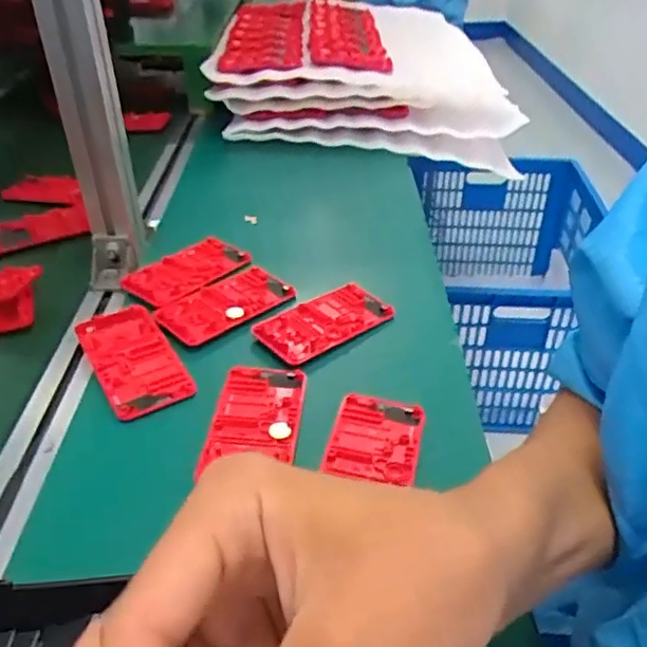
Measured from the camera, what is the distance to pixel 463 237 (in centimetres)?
186.0

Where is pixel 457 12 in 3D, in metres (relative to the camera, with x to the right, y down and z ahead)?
(0.366, -0.852, 1.692)

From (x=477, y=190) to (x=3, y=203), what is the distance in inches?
53.10

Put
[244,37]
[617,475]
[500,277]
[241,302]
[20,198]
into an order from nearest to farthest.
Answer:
[617,475] → [241,302] → [20,198] → [244,37] → [500,277]

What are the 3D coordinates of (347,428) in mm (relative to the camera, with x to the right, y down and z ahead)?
(17, 75, 442)

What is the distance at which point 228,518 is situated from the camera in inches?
6.56

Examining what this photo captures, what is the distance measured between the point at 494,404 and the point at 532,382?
0.319ft

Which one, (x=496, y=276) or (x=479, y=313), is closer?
(x=479, y=313)

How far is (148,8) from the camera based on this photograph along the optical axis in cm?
115.0

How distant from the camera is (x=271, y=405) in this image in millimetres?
458

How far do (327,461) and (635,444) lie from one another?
0.206m

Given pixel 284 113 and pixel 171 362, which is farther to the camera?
pixel 284 113

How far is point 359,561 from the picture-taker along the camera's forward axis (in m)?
0.164

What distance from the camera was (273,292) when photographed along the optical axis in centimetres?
58.2

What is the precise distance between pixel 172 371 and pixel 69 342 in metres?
0.099

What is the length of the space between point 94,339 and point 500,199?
151.2 cm

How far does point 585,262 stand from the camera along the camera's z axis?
303mm

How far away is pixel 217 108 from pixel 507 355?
799 mm

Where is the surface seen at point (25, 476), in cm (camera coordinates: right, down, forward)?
(-20.2, 10.4, 41.9)

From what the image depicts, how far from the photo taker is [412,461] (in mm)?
417

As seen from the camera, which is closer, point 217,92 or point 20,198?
point 20,198

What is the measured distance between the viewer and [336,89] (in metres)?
0.860

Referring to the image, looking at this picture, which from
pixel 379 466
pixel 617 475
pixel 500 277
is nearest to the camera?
pixel 617 475
